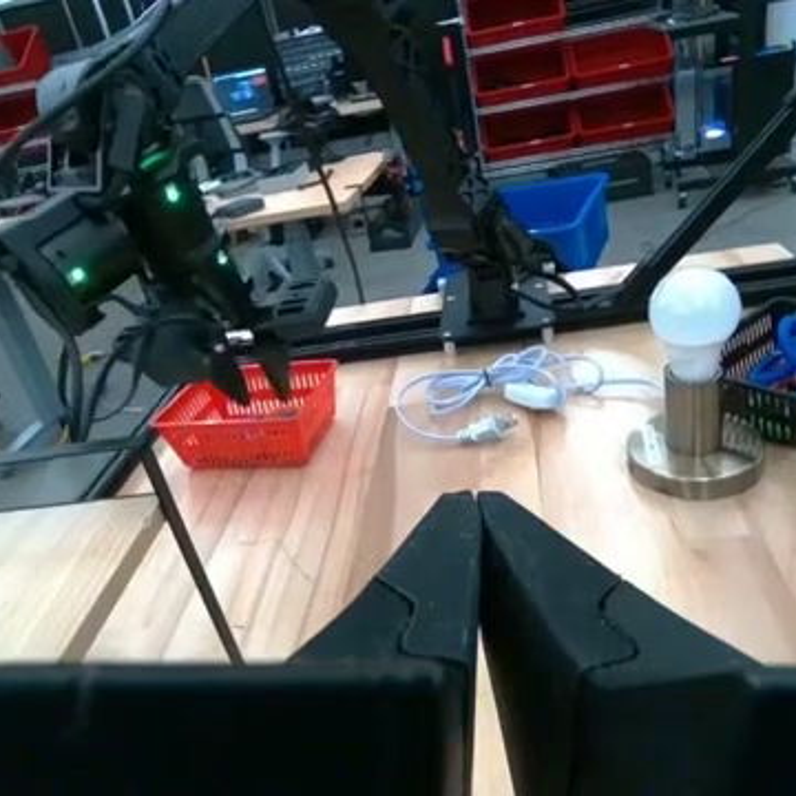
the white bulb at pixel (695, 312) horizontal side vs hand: Right
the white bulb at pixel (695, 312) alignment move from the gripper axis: Right by 6.9 inches / down by 1.9 inches
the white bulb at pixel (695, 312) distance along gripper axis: 14.5 inches
